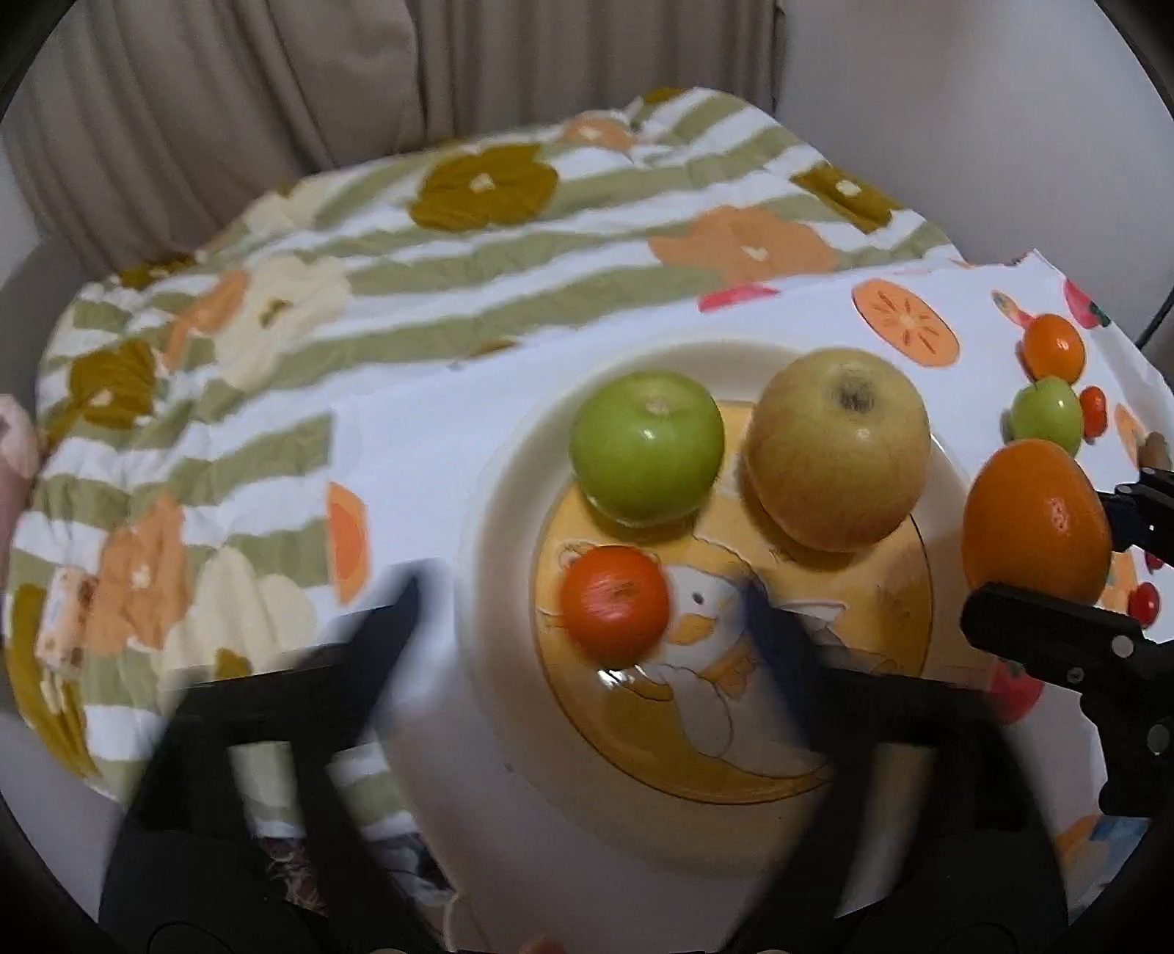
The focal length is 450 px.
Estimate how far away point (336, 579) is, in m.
0.158
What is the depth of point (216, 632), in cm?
31.6
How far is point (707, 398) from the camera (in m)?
0.146
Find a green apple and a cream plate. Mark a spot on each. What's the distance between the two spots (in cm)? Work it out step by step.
Green apple: pixel (650, 435), depth ≈ 13.4 cm
Cream plate: pixel (674, 756), depth ≈ 11.9 cm
Difference across the image ≈ 10.4 cm
Depth difference = 13.4 − 11.9 = 1.5 cm
Distance = √(difference across the image² + depth difference²) = √(10.4² + 1.5²) = 10.5 cm
